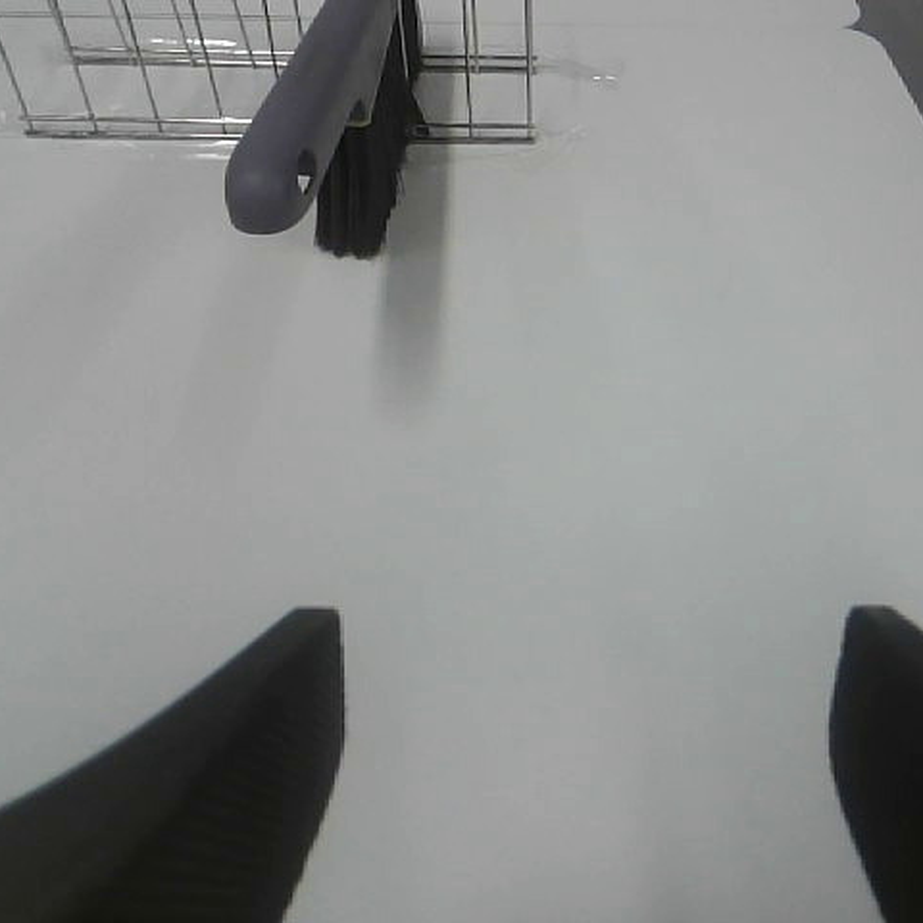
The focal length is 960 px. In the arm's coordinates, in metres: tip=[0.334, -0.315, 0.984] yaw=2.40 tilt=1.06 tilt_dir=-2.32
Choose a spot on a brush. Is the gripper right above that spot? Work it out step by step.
Brush: at (312, 116)
Spot straight below the gripper: below the image
Offset right in the image ≈ -0.090 m
Offset up in the image ≈ 0.242 m
Image right, in the arm's axes = (cos(yaw), sin(yaw)) = (cos(2.40), sin(2.40)) = (-0.737, 0.675)
Image up, in the arm's axes = (-sin(yaw), cos(yaw)) = (-0.675, -0.737)
Move = offset right × image right + offset up × image up = -0.090 × (-0.737, 0.675) + 0.242 × (-0.675, -0.737) = (-0.097, -0.239) m
New position = tip + move = (0.334, -0.315) + (-0.097, -0.239) = (0.237, -0.554) m
Length of the move = √((-0.097)² + (-0.239)²) = 0.258 m
Lined up (within 0.02 m)? 0.258 ≥ 0.02, so no
